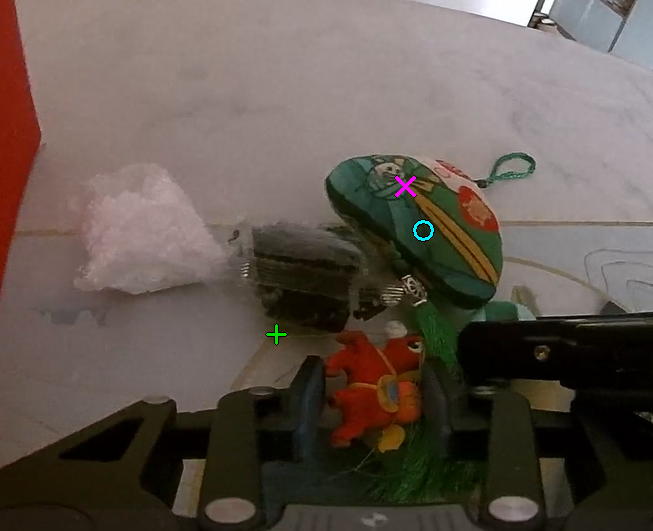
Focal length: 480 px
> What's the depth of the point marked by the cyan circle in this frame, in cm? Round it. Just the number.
18
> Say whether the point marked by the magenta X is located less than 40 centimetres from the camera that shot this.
yes
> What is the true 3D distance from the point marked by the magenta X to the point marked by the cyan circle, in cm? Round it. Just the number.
2
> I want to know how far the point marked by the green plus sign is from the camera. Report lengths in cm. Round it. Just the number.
18
